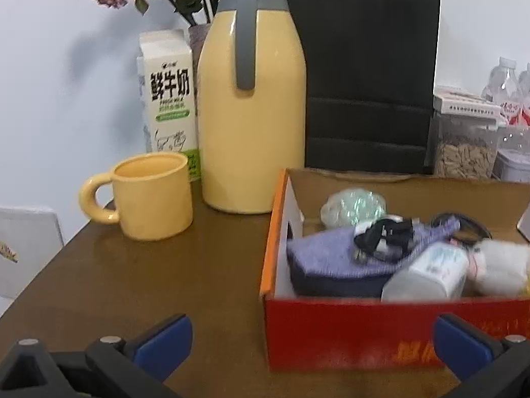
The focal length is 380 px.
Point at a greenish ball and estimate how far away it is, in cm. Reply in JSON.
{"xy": [354, 206], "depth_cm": 38.1}
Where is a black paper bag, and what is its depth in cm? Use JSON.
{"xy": [366, 72], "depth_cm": 52.6}
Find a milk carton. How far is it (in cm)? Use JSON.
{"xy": [169, 92], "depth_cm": 49.0}
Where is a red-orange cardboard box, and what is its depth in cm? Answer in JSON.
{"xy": [356, 343], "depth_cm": 23.7}
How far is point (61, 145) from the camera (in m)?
0.707
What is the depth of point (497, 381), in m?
0.071
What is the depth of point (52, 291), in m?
0.311
